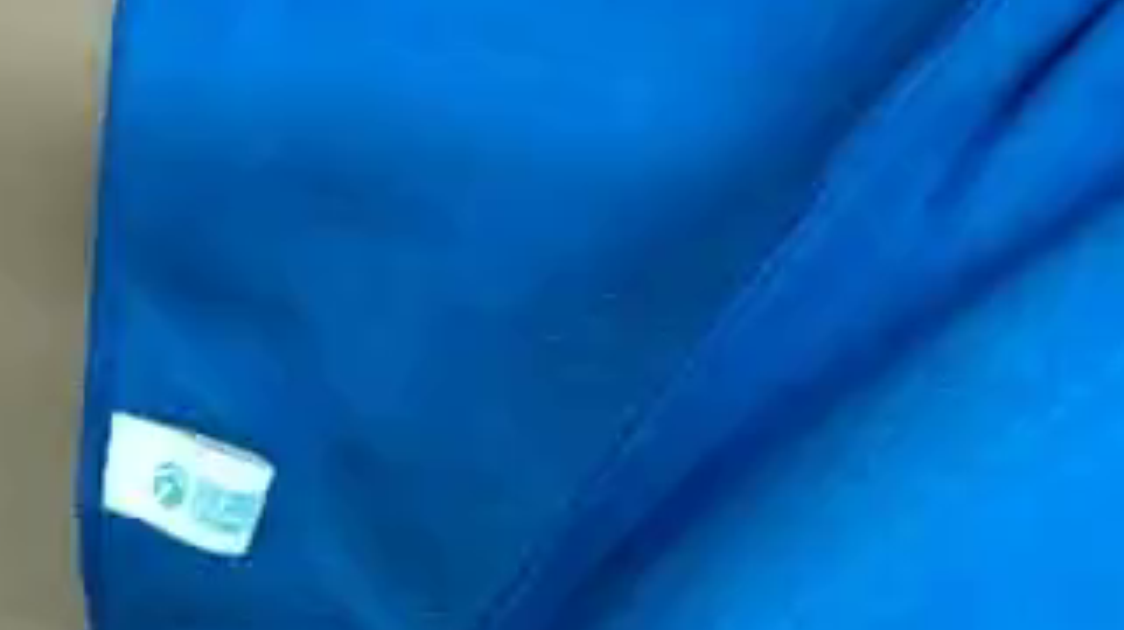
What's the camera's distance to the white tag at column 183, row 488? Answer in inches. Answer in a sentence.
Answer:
The white tag at column 183, row 488 lies at roughly 11.1 inches from the camera.
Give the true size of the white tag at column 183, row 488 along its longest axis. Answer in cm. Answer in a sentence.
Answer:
At full length, the white tag at column 183, row 488 measures close to 3.3 centimetres.
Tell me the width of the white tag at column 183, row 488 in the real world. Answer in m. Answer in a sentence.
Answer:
For the white tag at column 183, row 488, the width is 0.022 metres.
